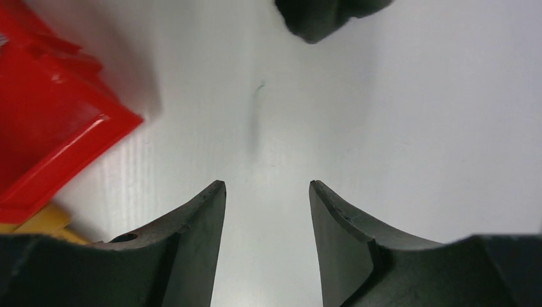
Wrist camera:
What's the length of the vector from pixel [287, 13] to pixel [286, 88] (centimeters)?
6.0 cm
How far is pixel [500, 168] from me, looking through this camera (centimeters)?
31.3 cm
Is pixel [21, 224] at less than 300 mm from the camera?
yes
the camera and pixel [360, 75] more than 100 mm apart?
yes
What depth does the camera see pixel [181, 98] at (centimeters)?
23.3 cm
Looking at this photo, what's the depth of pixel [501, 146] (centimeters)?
30.7 cm
